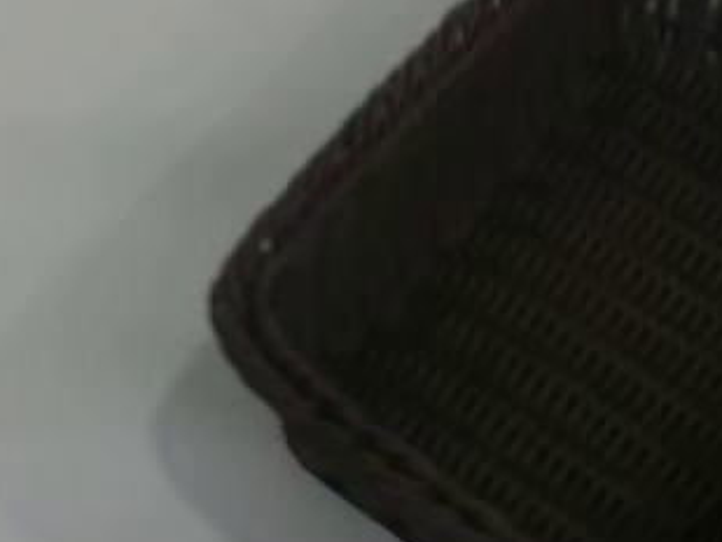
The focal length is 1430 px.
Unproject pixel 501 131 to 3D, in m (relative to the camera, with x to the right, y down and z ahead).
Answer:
(0.046, -0.046, 0.480)

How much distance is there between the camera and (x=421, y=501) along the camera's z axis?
14.33 inches

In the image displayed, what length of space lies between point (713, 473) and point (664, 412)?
0.024 m

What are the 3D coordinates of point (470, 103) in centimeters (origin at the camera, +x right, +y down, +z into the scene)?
(3.4, -5.2, 44.5)

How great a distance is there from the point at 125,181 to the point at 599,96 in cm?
17.2

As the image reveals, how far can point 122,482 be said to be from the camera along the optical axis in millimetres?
429

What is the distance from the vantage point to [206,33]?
21.30 inches

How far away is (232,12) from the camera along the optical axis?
1.802 feet

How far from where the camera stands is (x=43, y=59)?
52.1 cm

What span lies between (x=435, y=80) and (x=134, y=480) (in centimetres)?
15.0

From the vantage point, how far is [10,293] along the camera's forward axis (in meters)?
0.462

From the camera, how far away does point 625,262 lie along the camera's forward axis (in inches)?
19.19

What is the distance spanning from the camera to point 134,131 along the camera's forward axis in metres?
0.509

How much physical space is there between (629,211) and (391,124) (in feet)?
0.411

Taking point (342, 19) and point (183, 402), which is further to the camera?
point (342, 19)

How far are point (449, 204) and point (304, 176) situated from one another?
3.44 inches

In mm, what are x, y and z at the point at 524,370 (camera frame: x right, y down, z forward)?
(52, 32, 460)

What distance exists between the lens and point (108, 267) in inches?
18.63

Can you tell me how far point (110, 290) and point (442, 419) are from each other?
0.385 ft

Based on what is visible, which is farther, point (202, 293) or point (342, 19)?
point (342, 19)

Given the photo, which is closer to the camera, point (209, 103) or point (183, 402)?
point (183, 402)
